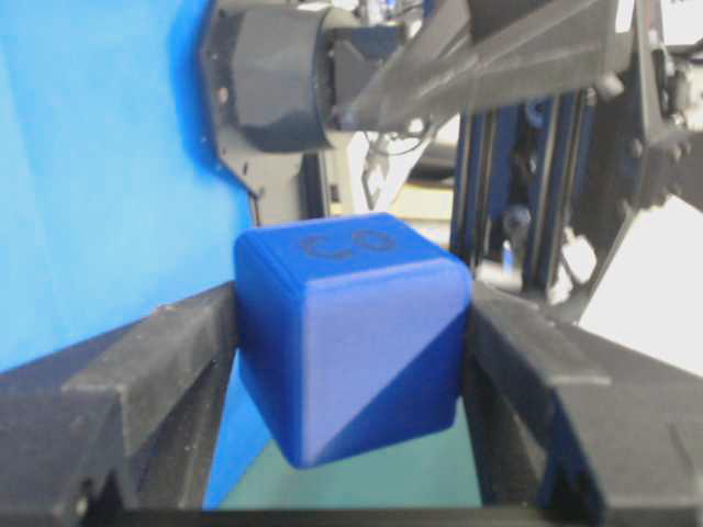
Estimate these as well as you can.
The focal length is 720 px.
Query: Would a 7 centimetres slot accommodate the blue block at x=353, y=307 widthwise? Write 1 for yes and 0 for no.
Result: 1
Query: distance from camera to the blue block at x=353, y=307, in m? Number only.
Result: 0.132
